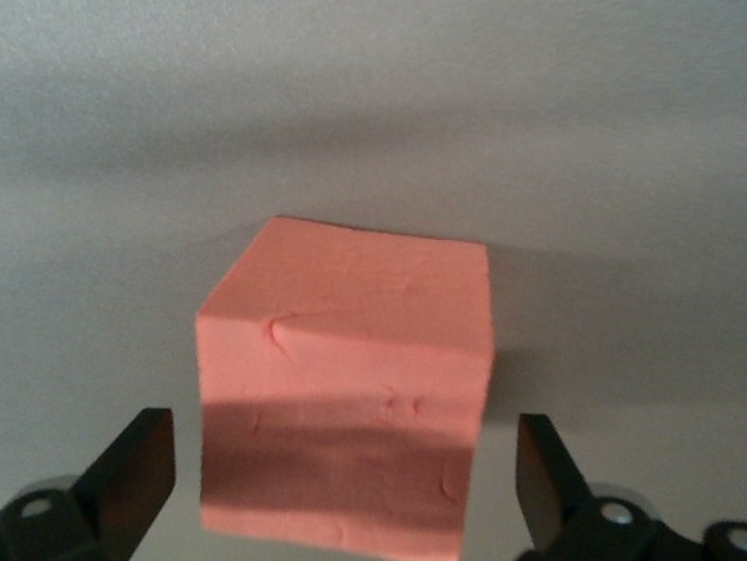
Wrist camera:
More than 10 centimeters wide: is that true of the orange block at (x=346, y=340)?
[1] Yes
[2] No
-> 2
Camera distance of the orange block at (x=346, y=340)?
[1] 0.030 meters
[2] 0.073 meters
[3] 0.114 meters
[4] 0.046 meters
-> 3
